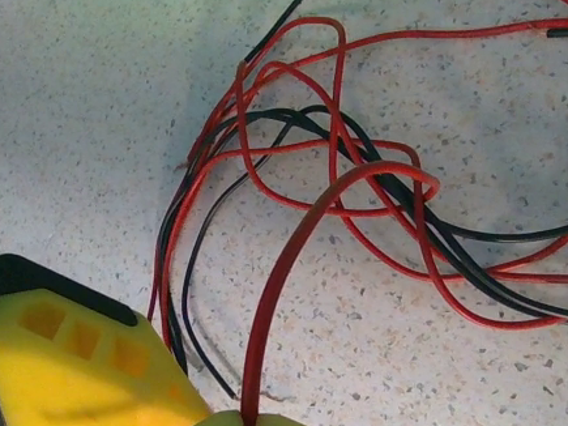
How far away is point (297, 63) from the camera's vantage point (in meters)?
0.27

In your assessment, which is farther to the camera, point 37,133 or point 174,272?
point 37,133

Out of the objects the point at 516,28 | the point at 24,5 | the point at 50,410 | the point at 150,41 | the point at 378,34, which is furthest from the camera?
the point at 24,5

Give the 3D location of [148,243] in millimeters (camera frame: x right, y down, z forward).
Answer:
(-86, 19, 317)

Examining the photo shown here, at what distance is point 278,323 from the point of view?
25.9 centimetres

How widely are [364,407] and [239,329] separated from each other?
78mm

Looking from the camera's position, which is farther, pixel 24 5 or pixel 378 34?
pixel 24 5

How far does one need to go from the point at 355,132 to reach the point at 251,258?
0.09 meters

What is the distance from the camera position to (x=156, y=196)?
32.0 cm

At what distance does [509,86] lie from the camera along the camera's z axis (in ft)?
0.73

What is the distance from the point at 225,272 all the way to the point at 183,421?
166 mm

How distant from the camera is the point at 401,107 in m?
0.24

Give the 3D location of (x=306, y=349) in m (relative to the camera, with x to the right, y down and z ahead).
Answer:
(0.011, 0.067, 0.249)

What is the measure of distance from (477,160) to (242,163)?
4.85 inches

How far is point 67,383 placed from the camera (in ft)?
0.37

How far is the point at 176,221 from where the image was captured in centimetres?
29.7

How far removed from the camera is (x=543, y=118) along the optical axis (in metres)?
0.21

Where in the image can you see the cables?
(342,149)
